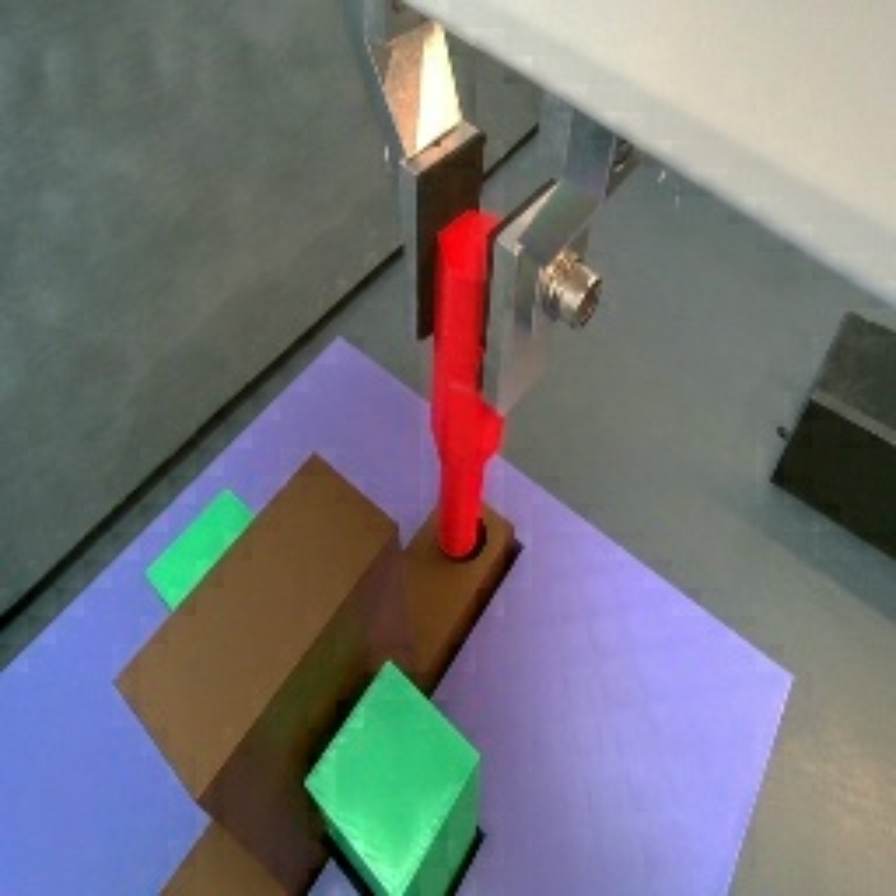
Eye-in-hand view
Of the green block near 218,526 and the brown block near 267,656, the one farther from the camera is the green block.
